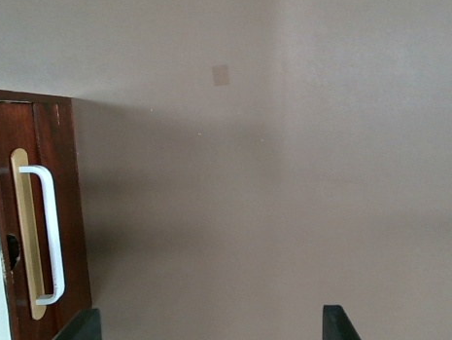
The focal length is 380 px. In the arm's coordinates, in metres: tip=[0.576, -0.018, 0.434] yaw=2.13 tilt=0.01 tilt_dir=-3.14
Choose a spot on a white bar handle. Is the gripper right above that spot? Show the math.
White bar handle: at (50, 232)
Spot straight below the gripper: (226, 163)
Gap right in the image ≈ -0.205 m
Gap up in the image ≈ -0.058 m
Image right, in the arm's axes = (cos(yaw), sin(yaw)) = (cos(2.13), sin(2.13)) = (-0.531, 0.848)
Image up, in the arm's axes = (-sin(yaw), cos(yaw)) = (-0.848, -0.531)
Move = gap right · image right + gap up · image up = -0.205 · (-0.531, 0.848) + (-0.058) · (-0.848, -0.531) = (0.158, -0.143) m
Target = tip + move = (0.576, -0.018) + (0.158, -0.143) = (0.734, -0.161) m
Distance to move = √(0.158² + (-0.143)²) = 0.213 m
Lined up (within 0.02 m)? 0.213 ≥ 0.02, so no
